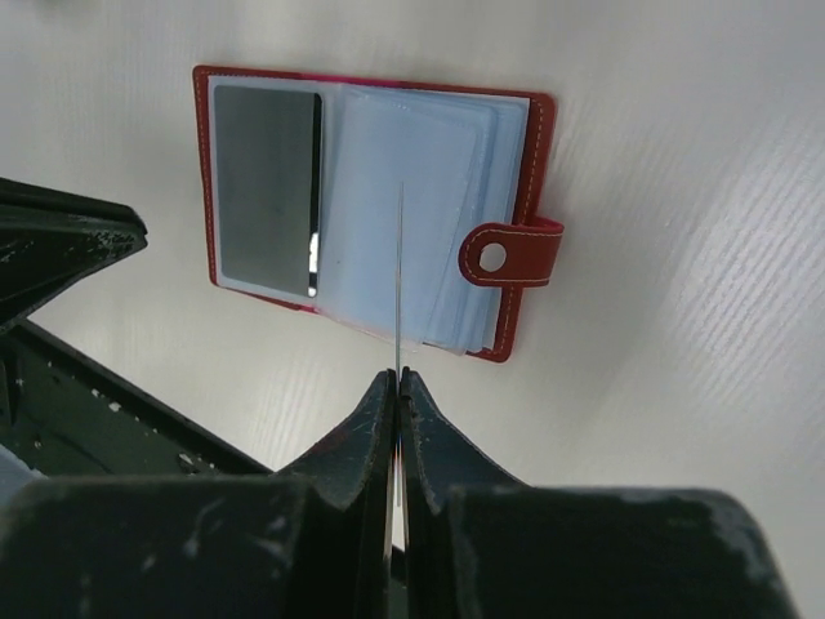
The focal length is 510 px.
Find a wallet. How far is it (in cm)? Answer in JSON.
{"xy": [344, 183], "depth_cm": 20.3}
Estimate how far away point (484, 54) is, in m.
0.17
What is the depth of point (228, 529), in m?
0.03
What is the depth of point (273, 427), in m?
0.28
